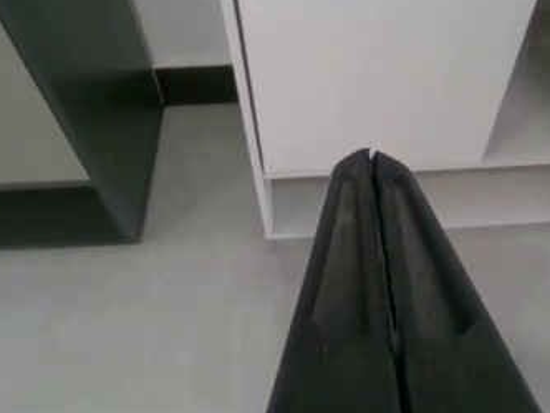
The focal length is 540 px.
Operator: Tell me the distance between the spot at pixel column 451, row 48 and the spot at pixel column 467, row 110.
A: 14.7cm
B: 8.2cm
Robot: B
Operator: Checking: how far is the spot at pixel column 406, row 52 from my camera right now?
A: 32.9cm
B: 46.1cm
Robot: B
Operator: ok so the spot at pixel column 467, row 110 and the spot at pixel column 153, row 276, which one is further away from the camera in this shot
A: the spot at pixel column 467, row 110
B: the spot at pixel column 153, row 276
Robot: B
